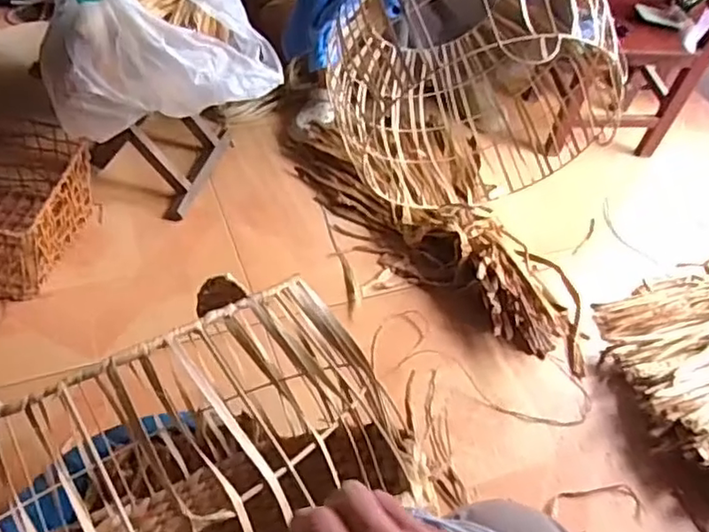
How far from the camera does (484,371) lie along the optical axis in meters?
1.135

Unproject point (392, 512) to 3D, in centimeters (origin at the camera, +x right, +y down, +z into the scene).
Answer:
(2.2, 14.4, 36.1)

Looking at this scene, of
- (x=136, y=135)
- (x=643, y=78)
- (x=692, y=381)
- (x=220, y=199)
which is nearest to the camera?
(x=692, y=381)

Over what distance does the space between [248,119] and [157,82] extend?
20.87 inches

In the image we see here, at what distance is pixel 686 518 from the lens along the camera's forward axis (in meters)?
1.008

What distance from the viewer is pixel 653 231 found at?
4.997 ft

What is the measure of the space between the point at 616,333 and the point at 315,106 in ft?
2.728

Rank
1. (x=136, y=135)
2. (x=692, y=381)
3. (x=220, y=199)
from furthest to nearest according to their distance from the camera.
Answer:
(x=220, y=199) > (x=136, y=135) > (x=692, y=381)

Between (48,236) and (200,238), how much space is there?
0.958ft

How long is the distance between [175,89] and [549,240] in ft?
3.163

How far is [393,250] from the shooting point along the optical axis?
1299 mm

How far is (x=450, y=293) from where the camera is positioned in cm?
123.5

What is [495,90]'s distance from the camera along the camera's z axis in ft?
4.979

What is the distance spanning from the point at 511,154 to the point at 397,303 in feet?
1.605

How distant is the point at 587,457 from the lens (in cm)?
106.4

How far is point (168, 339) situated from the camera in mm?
410

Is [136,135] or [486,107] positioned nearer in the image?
[136,135]

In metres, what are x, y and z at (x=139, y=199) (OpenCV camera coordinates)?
(-0.469, -0.145, 1.334)

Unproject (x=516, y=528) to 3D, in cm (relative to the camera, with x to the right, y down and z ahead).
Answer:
(12.5, 20.3, 48.3)

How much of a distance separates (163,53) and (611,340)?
941 millimetres

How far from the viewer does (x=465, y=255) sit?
122.5cm

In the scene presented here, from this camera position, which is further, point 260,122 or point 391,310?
point 260,122

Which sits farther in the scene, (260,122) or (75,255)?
(260,122)
